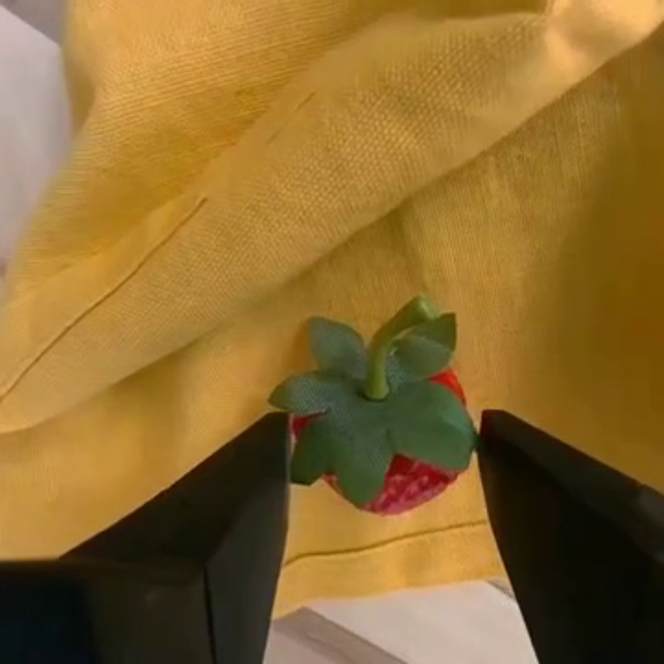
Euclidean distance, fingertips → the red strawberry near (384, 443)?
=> approximately 0.2 centimeters
